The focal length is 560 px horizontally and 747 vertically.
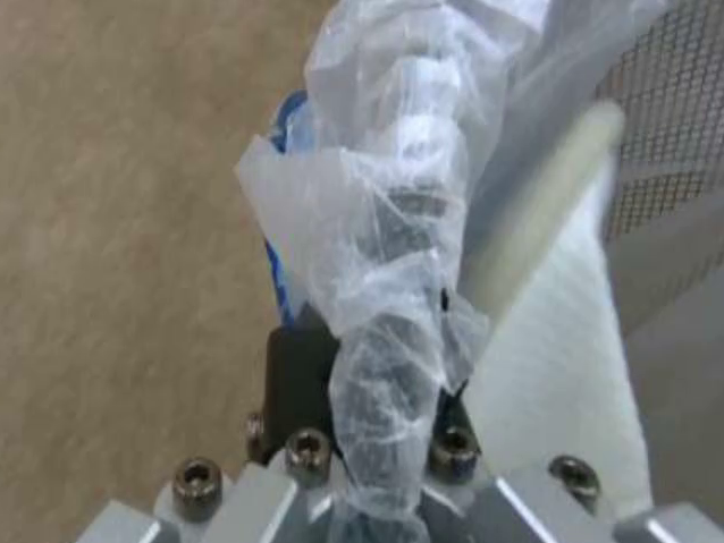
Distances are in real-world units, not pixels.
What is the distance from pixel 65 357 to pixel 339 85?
36.3 centimetres

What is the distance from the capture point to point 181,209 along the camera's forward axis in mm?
473

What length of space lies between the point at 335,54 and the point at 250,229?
0.36 metres

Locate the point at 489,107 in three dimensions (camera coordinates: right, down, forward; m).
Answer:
(0.027, -0.026, 0.125)

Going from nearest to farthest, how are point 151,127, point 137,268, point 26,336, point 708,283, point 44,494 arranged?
point 708,283 → point 44,494 → point 26,336 → point 137,268 → point 151,127

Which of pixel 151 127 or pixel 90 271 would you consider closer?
pixel 90 271

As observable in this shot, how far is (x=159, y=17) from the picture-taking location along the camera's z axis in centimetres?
54.6

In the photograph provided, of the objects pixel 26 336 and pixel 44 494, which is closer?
pixel 44 494

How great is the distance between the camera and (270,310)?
45.8 centimetres

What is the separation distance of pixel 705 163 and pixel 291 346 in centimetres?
15.3

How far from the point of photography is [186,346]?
0.43m

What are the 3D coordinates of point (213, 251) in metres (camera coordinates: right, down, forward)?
(-0.127, -0.013, 0.466)

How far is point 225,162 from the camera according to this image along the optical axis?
0.50 meters

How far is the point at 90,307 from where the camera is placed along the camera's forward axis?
16.62 inches

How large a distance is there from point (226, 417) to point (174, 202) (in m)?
0.15

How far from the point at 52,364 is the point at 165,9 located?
0.974ft

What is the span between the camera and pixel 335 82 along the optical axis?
0.428 feet

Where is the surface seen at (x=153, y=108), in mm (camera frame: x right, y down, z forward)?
(-194, -115, 506)

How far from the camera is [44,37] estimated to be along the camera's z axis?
507mm

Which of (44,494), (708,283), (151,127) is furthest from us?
(151,127)

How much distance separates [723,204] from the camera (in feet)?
0.66

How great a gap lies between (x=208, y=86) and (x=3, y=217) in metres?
0.20

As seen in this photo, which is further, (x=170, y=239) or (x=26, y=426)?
(x=170, y=239)
